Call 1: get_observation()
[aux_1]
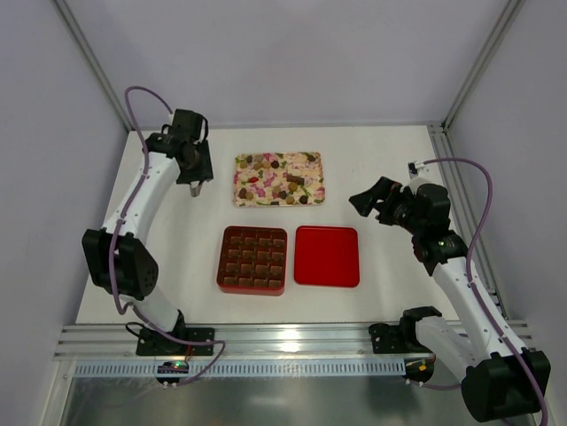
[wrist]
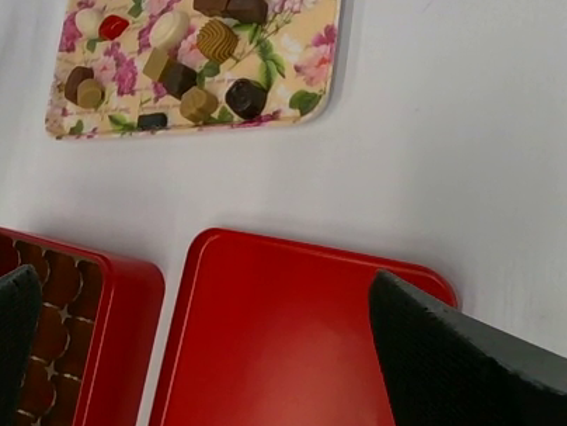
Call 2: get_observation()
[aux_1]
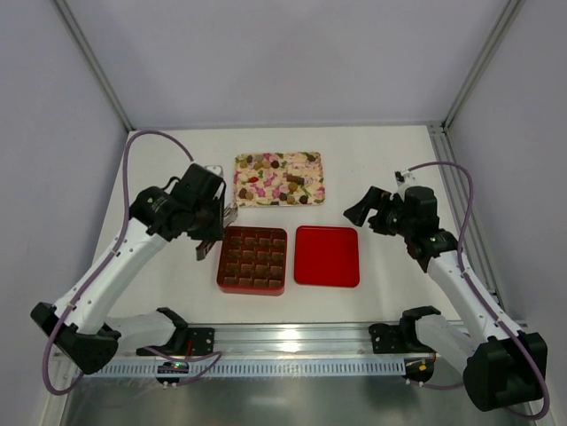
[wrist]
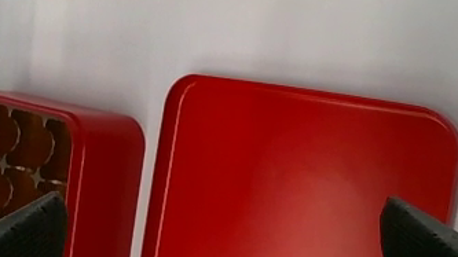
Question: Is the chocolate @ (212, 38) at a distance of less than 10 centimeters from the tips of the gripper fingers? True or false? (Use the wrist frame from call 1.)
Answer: False.

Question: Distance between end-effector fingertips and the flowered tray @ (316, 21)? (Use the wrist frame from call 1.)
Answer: 28.2 centimeters.

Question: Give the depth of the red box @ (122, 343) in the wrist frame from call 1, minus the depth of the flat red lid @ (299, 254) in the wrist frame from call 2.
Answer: 8.5 centimeters.

